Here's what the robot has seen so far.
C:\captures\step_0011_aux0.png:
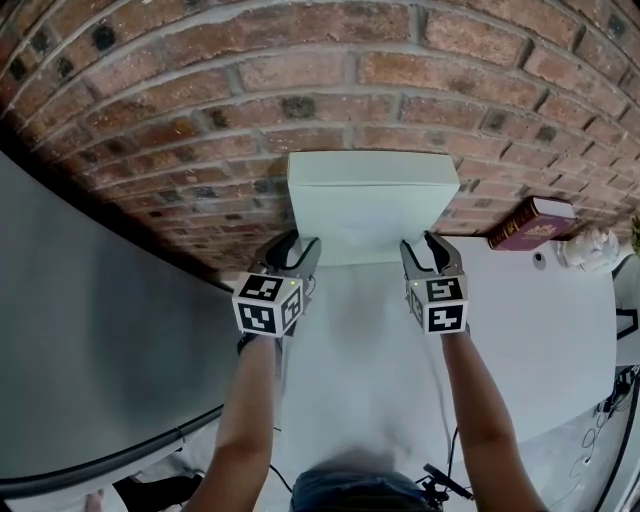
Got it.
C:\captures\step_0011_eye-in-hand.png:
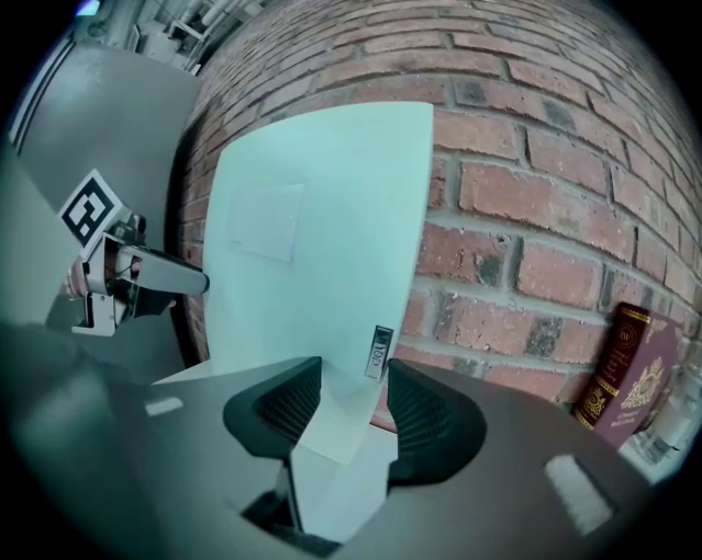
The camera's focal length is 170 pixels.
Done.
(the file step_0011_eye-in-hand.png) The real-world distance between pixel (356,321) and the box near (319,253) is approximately 4.7 centimetres.
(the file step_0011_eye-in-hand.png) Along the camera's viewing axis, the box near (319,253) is 10.1 centimetres out.
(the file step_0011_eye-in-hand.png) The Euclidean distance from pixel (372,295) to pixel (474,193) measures 12.2 centimetres.
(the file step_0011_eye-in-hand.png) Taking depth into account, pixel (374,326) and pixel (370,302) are 1.5 centimetres apart.
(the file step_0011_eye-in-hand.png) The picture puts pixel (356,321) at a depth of 9.6 centimetres.
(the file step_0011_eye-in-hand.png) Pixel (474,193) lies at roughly 10.9 centimetres from the camera.
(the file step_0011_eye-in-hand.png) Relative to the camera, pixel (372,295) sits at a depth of 9.3 centimetres.
